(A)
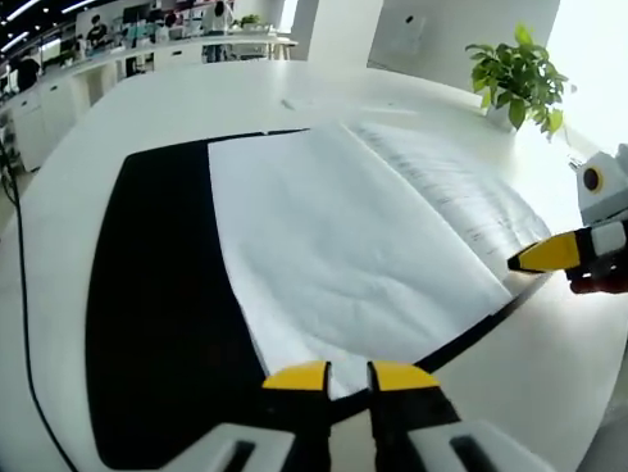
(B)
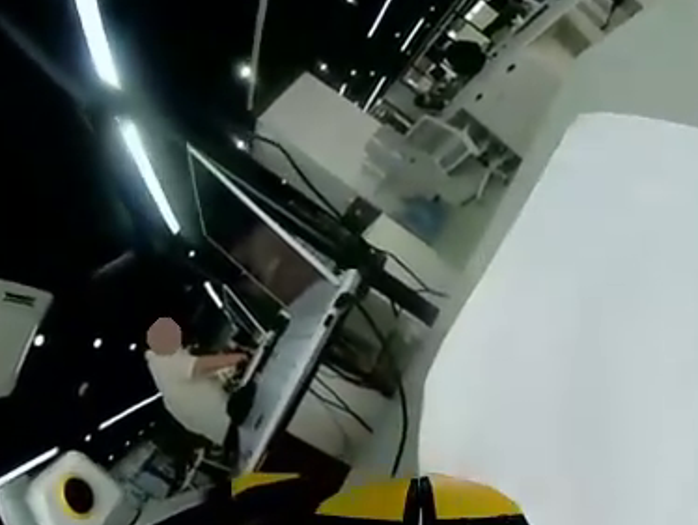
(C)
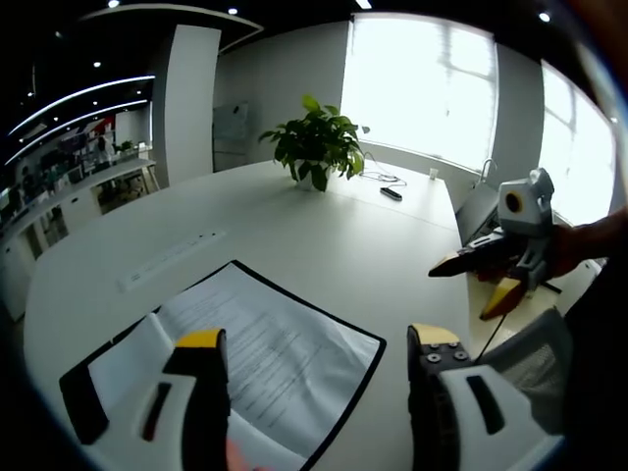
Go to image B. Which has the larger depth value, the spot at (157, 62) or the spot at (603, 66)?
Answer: the spot at (157, 62)
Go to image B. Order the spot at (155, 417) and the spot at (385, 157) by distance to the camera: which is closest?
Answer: the spot at (385, 157)
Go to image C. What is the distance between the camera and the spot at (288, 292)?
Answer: ~13.3 inches
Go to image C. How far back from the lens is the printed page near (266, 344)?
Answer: ~9.4 inches
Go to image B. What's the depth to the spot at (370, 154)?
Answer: ~155.1 inches
